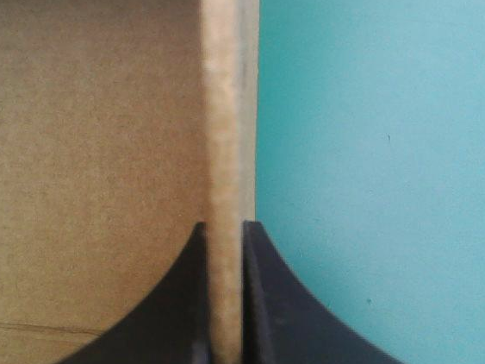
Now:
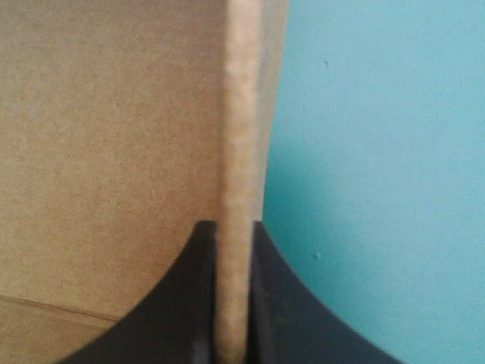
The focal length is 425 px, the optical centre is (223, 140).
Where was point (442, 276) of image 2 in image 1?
[478, 328]
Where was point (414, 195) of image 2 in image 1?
[456, 254]
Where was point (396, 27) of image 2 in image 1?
[445, 113]
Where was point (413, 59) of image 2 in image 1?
[459, 140]
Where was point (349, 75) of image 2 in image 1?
[402, 147]
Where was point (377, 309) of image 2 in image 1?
[418, 351]
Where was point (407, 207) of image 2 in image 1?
[449, 264]
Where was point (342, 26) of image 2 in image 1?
[398, 108]
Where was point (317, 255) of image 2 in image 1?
[366, 298]
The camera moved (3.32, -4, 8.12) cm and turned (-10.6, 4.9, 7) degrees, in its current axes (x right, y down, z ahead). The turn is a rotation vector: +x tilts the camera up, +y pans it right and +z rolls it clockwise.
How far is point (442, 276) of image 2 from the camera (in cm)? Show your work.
Same point in image 1: (478, 328)
Lens distortion: small
Without the rotation = (478, 328) rotated by (10.6, -4.9, -7) degrees = (433, 208)
Disparity in y = 208 - 276 = -68 px
Pixels from centre = 208 - 140 = 68 px
Depth = (focal length × move down - pixels from centre × move ahead) / disparity = (425 × (-4) - 68 × 8.12) / (-68) = (-1700 - 552.16) / (-68) = -2252.16 / (-68) = 33.1 cm
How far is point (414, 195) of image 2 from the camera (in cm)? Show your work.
Same point in image 1: (456, 254)
Lens distortion: small
Without the rotation = (456, 254) rotated by (10.6, -4.9, -7) degrees = (412, 145)
Disparity in y = 145 - 195 = -50 px
Pixels from centre = 145 - 140 = 5 px
Depth = (focal length × move down - pixels from centre × move ahead) / disparity = (425 × (-4) - 5 × 8.12) / (-50) = (-1700 - 40.6) / (-50) = -1740.6 / (-50) = 34.8 cm
